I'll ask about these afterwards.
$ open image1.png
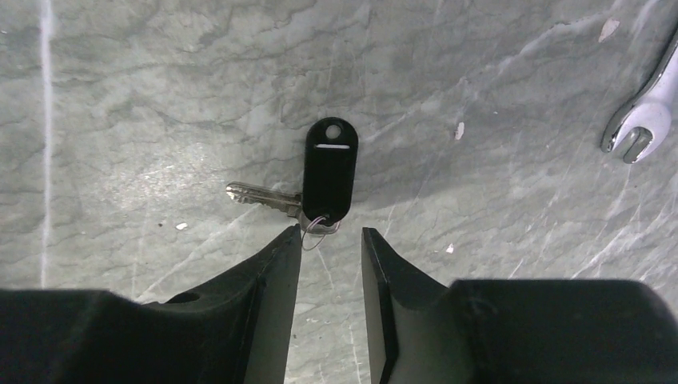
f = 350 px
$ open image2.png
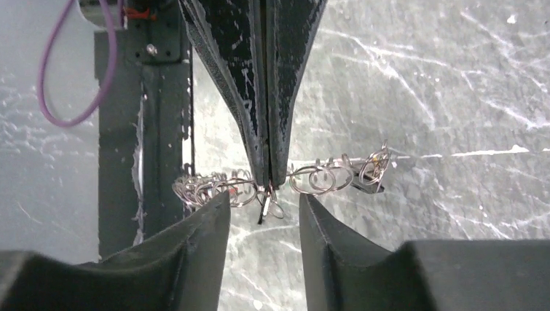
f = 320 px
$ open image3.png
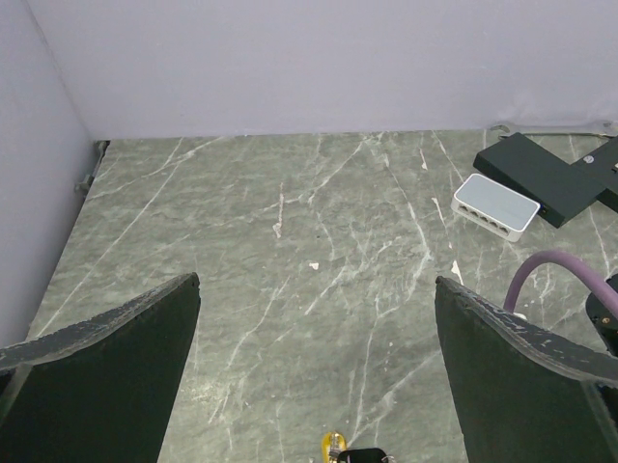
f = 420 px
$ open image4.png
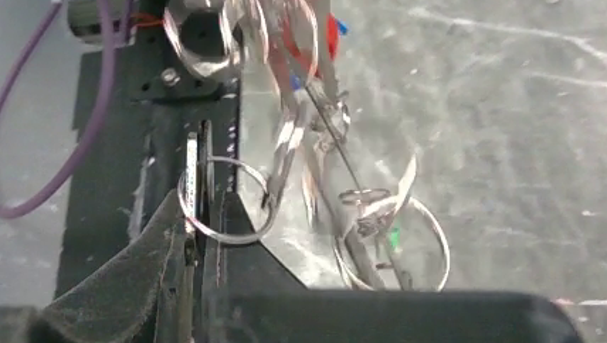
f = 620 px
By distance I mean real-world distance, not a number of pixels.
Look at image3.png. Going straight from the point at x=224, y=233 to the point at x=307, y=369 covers 22 cm.
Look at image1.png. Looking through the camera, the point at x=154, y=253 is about 15 cm away.
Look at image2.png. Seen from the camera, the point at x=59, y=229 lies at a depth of 39 cm.
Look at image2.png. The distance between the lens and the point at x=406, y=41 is 42 cm.
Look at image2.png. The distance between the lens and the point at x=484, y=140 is 41 cm.
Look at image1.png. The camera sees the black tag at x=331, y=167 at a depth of 15 cm.
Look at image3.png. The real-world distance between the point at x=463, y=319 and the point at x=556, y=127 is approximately 73 cm.
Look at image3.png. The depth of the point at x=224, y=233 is 56 cm.
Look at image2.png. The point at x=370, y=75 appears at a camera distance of 42 cm.
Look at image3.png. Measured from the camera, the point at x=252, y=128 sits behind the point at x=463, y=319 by 59 cm.
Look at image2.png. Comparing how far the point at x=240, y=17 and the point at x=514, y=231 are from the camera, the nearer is the point at x=240, y=17.
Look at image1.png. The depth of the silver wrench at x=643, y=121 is 17 cm.
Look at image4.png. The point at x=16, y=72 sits 46 cm from the camera.
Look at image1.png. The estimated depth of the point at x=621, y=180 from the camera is 19 cm.
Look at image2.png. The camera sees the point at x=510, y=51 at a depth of 42 cm.
